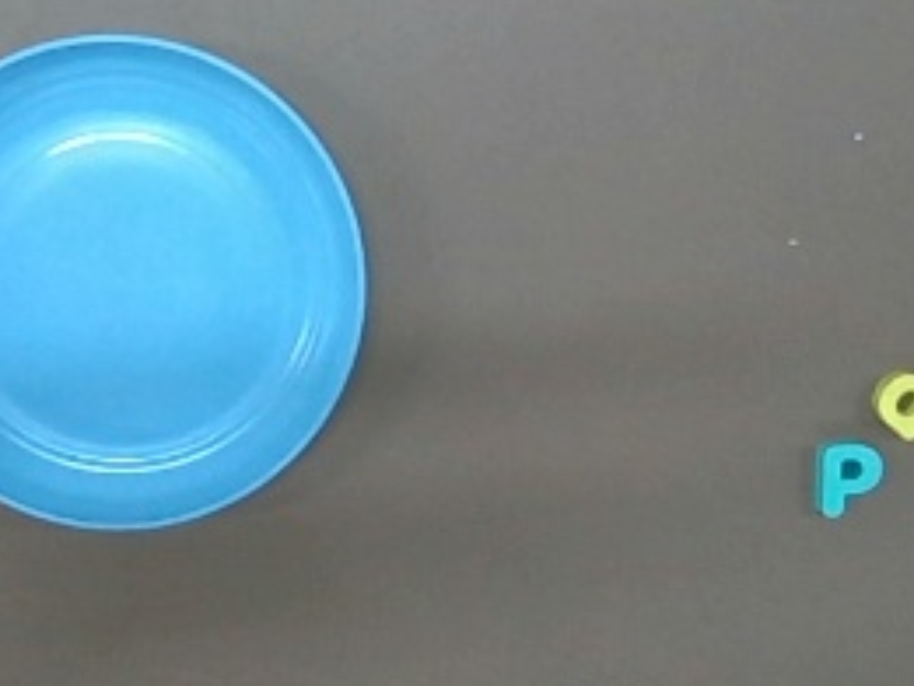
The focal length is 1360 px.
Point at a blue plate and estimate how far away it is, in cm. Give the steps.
Pixel: (113, 232)
Edges: (113, 36), (113, 526)
Apparent size = 526 - 36 = 490 px
True size ≈ 19.7 cm
Distance = focal length · true size / apparent size = 1360 · 19.7 / 490 = 54.7 cm
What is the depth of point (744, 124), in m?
0.557
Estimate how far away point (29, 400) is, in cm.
55.6
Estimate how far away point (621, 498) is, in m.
0.573
